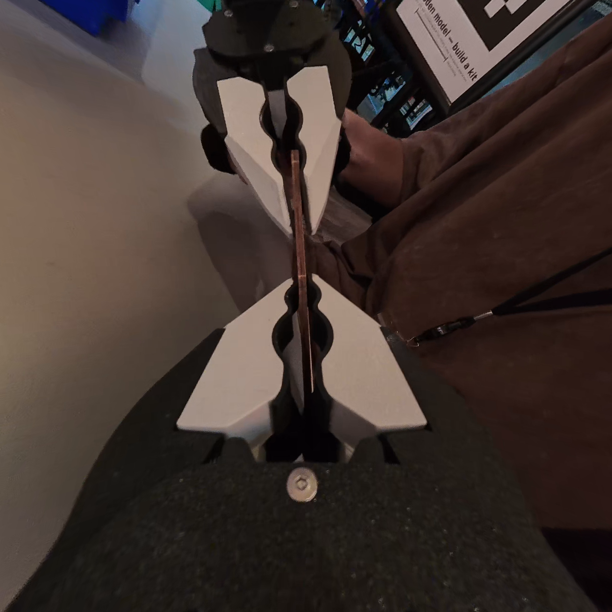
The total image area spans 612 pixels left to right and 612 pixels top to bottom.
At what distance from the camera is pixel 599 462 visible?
6.70 inches

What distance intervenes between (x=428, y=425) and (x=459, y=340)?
224mm

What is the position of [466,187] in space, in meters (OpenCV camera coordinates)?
(0.184, -0.135, 0.294)

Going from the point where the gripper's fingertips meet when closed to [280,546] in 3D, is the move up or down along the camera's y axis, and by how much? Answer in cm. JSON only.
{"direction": "down", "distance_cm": 5.4}

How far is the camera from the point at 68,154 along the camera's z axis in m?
0.17

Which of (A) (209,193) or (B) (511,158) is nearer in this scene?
(A) (209,193)

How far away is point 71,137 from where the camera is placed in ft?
0.59

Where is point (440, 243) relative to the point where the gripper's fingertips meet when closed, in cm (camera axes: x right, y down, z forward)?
(15.0, -5.5, 13.4)

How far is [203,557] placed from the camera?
0.04 m

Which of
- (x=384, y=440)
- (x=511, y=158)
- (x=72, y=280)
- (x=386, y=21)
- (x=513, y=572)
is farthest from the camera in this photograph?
(x=386, y=21)

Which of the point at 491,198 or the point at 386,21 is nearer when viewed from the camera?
the point at 491,198

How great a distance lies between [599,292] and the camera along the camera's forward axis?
0.19 metres

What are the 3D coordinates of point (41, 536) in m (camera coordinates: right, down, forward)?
(-0.104, 0.091, 0.101)

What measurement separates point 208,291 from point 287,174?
10.8cm

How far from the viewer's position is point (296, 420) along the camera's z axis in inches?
7.70

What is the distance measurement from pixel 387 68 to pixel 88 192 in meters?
2.89

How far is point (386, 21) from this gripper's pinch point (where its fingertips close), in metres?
0.59

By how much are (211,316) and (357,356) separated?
136 millimetres

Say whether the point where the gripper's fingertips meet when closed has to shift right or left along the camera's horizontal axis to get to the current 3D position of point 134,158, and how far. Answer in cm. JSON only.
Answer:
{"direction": "left", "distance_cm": 13.7}

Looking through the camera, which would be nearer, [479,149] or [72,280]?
[72,280]

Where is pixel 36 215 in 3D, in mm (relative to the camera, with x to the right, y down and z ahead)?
(-153, -52, 146)

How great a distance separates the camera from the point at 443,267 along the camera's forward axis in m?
0.28

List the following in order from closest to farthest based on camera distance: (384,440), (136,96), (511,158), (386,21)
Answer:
1. (384,440)
2. (136,96)
3. (511,158)
4. (386,21)

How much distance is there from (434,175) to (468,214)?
0.300ft

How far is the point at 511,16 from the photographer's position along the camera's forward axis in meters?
0.37

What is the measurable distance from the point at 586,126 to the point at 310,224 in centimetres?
27.8

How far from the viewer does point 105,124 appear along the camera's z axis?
20.3 centimetres
